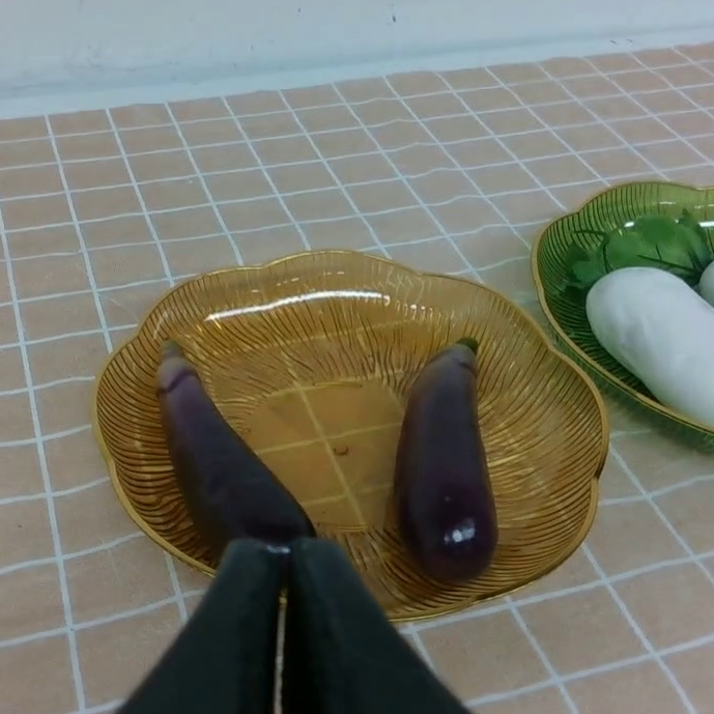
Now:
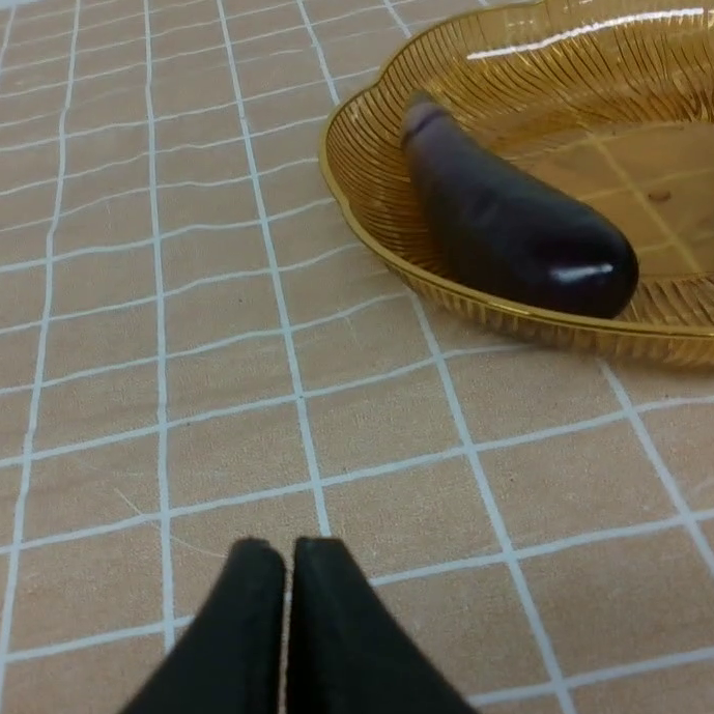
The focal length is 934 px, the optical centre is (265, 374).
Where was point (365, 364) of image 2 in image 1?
[122, 597]
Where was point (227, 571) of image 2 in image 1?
on the gripper
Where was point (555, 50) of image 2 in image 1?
[279, 310]
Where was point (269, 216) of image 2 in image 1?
[44, 435]
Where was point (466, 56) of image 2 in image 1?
[211, 312]
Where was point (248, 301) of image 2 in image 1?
[26, 527]
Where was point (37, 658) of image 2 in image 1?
out of view
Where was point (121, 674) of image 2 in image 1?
out of view
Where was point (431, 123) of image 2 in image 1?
[180, 384]
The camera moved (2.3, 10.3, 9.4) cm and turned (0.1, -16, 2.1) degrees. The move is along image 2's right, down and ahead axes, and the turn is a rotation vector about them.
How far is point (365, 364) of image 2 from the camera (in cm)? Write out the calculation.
In image 1: (122, 597)
Lens distortion: small
With the camera's turn undone = (122, 597) rotated by (-0.1, 16, -2.1) degrees = (393, 599)
Shift in y = 599 - 364 = 235 px
Pixels from centre = 599 - 374 = 225 px
Depth = (focal length × move down - pixels from centre × move ahead) / shift = (934 × 10.3 - 225 × 9.4) / 235 = (9620.2 - 2115) / 235 = 7505.2 / 235 = 31.9 cm
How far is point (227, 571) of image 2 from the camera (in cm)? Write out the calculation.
In image 1: it moves with the camera, so can't triangulate
Depth ≈ 10.4 cm
